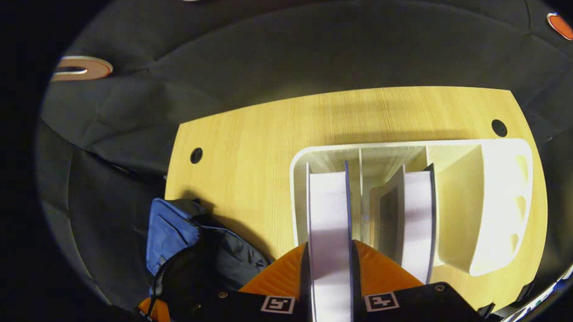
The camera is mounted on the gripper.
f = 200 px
Input: Between the point at [321, 41] and the bookshelf at [485, 204], what's the distance?
A: 0.17 m
B: 1.47 m
C: 0.35 m
D: 0.72 m
Output: C
Input: In this picture, how far from the camera is the bookshelf at [485, 204]?
A: 0.15 m
B: 0.07 m
Output: A
Input: which is nearer, the point at [321, 41] or the point at [336, 86]
A: the point at [321, 41]
B: the point at [336, 86]
Output: A
